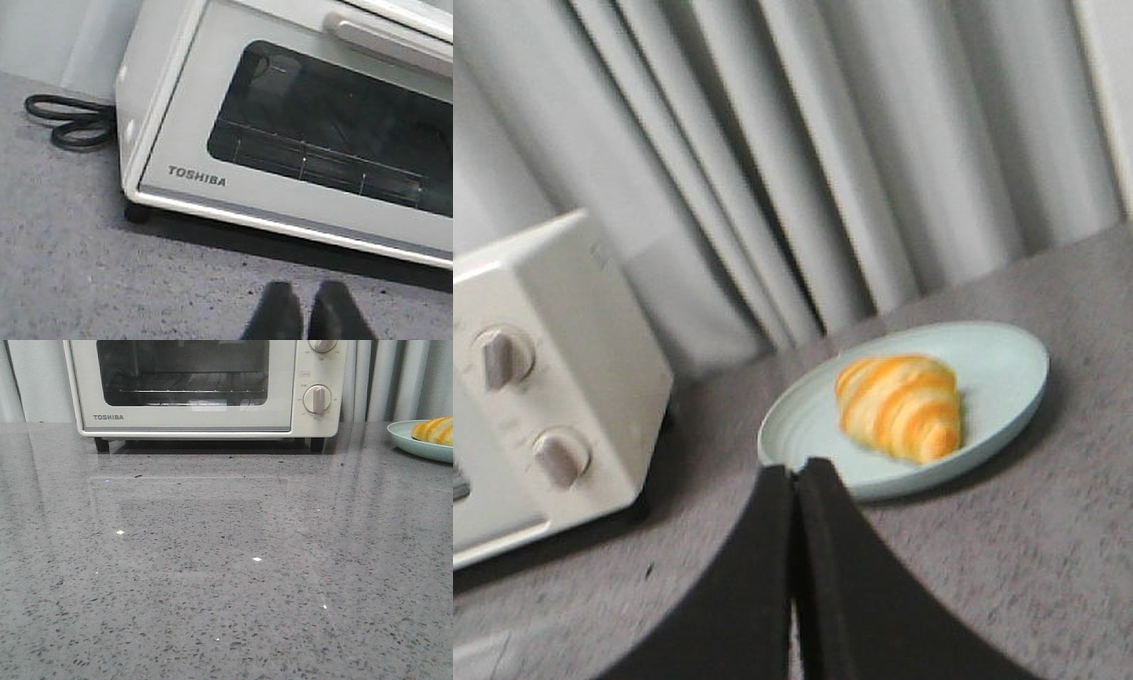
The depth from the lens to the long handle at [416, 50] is 0.43 m.
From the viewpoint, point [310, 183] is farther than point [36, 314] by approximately 0.11 m.
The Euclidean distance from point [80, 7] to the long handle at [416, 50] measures 0.35 m.
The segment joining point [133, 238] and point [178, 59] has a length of 0.13 m.
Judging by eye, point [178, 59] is 0.42 m from the camera.
